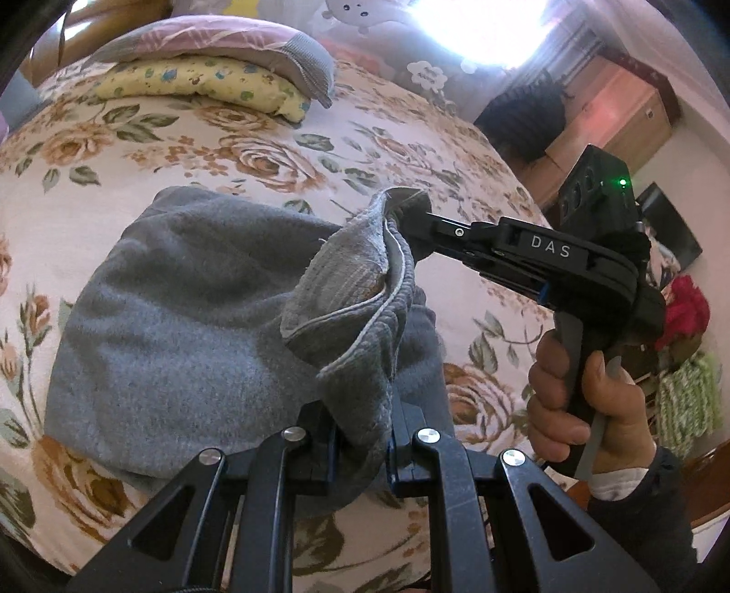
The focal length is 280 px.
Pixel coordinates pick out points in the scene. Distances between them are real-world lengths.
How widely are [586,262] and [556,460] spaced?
4.89 inches

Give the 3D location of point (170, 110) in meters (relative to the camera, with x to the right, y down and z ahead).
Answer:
(-0.347, -0.361, 0.322)

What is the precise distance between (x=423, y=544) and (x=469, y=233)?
259 millimetres

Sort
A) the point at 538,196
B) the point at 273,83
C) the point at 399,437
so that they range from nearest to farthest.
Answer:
the point at 399,437
the point at 273,83
the point at 538,196

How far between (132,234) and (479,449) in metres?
0.39

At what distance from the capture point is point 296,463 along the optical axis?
69 millimetres

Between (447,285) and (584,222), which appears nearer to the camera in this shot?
(584,222)

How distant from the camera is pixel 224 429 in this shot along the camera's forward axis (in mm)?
135

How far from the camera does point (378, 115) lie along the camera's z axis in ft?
2.22

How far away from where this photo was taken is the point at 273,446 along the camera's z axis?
71 mm

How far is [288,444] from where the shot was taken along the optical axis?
72mm

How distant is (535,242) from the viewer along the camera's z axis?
109 mm

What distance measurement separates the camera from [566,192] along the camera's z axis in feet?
0.54

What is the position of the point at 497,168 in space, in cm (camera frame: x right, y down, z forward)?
(56.7, -58.7, 96.7)

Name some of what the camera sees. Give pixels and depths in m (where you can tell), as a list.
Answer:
- grey pants (182, 329): 0.159 m
- floral bedspread (205, 151): 0.317 m
- wooden cabinet (607, 109)

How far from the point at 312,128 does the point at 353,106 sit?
11.07 inches

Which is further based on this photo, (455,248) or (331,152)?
(331,152)

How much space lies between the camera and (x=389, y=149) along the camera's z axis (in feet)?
1.81
